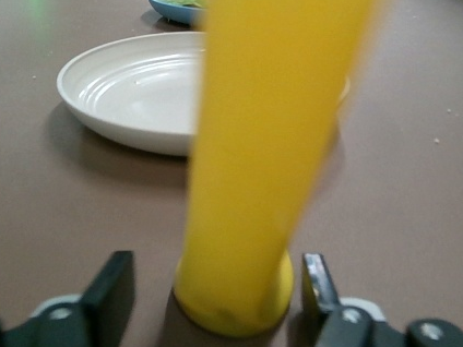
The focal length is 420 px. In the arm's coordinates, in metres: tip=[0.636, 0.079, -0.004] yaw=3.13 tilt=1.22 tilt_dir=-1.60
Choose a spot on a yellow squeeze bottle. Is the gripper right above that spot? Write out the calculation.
Yellow squeeze bottle: pixel (273, 96)
Where the gripper would land: (220, 274)
Gap right in the picture ≈ 0.013 m
Gap up in the picture ≈ -0.033 m, ignoring height (the point only appears above the landing spot because of the viewpoint)
Picture right, in the arm's axes = (cos(yaw), sin(yaw)) = (cos(3.13), sin(3.13)) = (-1.000, 0.012)
Picture up, in the arm's axes = (-sin(yaw), cos(yaw)) = (-0.012, -1.000)
Move = gap right × picture right + gap up × picture up = 0.013 × (-1.000, 0.012) + (-0.033) × (-0.012, -1.000) = (-0.013, 0.033) m
New position = tip + move = (0.636, 0.079) + (-0.013, 0.033) = (0.623, 0.112) m
Length of the move = √((-0.013)² + 0.033²) = 0.035 m
Lined up (within 0.02 m)? 0.035 ≥ 0.02, so no
